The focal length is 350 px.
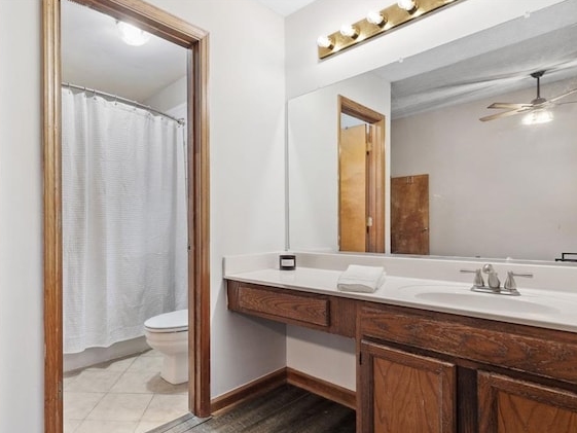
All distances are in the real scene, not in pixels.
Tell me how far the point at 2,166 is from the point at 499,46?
2.07 m

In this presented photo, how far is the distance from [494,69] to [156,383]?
2.58m

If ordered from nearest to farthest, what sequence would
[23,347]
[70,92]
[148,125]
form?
[23,347], [70,92], [148,125]

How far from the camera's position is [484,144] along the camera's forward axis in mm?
1543

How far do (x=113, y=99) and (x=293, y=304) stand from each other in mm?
2105

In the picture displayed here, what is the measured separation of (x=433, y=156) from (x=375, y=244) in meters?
0.55

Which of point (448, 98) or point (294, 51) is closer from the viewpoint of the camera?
point (448, 98)

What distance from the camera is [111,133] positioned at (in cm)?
256

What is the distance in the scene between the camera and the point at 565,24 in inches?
53.9

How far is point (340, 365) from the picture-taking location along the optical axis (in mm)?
2011

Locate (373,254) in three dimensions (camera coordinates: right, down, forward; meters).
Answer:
(0.48, 0.21, 1.92)

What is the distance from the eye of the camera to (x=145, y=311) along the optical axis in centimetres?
274

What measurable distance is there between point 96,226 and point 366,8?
7.38 ft

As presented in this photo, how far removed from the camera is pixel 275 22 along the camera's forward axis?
89.8 inches

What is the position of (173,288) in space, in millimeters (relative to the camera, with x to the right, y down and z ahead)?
(-974, 609, 2930)

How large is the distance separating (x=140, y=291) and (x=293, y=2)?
7.66 ft

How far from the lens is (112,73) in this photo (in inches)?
118

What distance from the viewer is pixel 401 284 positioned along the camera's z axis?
5.17 feet

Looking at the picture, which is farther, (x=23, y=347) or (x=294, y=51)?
(x=294, y=51)

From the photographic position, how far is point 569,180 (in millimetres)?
1347

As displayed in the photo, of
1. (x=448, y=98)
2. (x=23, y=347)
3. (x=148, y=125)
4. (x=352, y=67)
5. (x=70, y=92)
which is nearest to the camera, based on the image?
(x=23, y=347)

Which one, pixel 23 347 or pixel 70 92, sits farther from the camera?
pixel 70 92

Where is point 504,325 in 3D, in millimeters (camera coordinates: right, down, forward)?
(646, 326, 1028)
